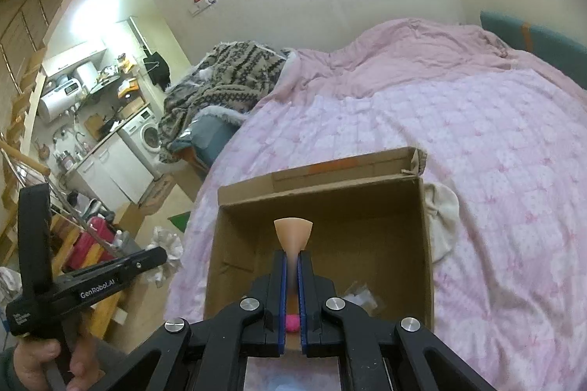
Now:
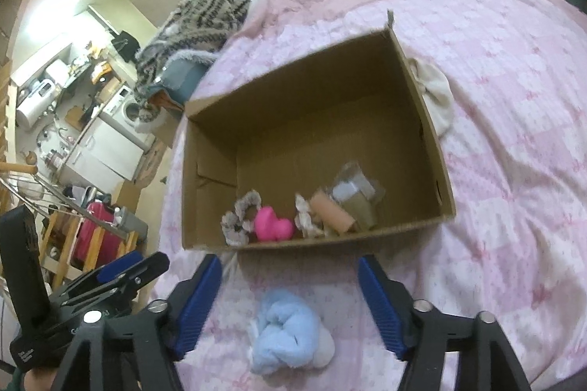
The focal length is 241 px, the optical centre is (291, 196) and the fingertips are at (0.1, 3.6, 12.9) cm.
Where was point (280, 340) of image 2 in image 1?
out of view
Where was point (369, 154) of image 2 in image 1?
[377, 271]
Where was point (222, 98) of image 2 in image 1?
[255, 199]
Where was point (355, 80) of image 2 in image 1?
[378, 206]
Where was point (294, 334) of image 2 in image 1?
out of view
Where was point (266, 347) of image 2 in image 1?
out of view
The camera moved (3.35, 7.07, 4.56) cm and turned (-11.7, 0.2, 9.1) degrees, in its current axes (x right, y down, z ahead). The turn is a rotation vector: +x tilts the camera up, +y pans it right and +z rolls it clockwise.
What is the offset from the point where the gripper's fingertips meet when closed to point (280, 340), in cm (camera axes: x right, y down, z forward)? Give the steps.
Match in image 1: out of view, so can't triangulate
Estimated depth ~ 18.1 cm
Right of the camera ~ -1.0 cm
Down from the camera ~ 12.4 cm
From the fingertips = (right, down, depth) - fingertips = (-1.0, 12.4, 18.1) - (0.1, 3.6, 12.9) = (-1.1, 8.8, 5.2) cm
Is that point where the fingertips would close? no
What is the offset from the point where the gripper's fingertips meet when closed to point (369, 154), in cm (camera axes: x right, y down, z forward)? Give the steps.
Match in image 1: (377, 271)
Lens distortion: too large to triangulate
Estimated depth ~ 27.1 cm
Right of the camera ~ 9.3 cm
Down from the camera ~ -5.1 cm
From the fingertips = (right, down, depth) - fingertips = (9.3, -5.1, 27.1) - (0.1, 3.6, 12.9) = (9.2, -8.7, 14.2) cm
Is that point where the fingertips would close? no
